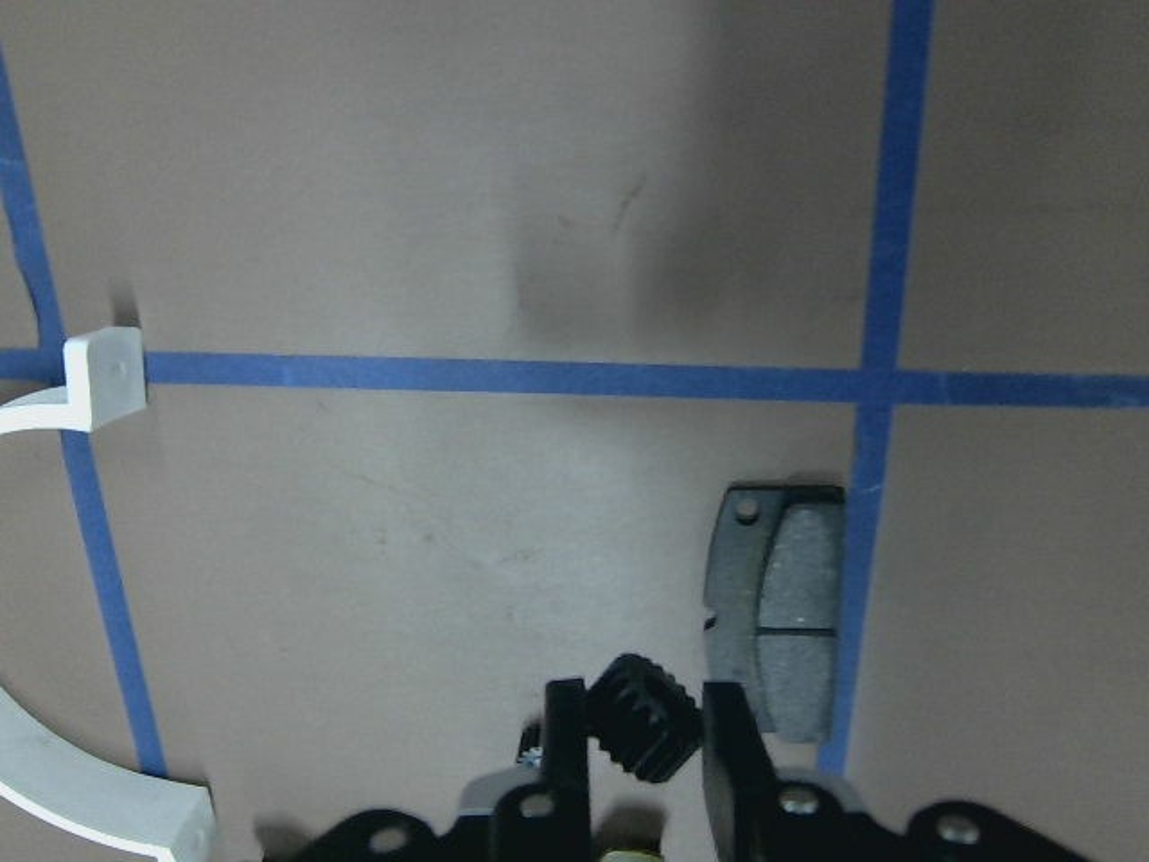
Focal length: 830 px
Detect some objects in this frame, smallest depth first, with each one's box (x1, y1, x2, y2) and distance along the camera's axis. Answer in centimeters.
white curved bracket: [0, 327, 145, 435]; 22.7 cm
gray brake pad: [704, 485, 844, 742]; 25.1 cm
white curved bracket: [0, 688, 215, 862]; 29.2 cm

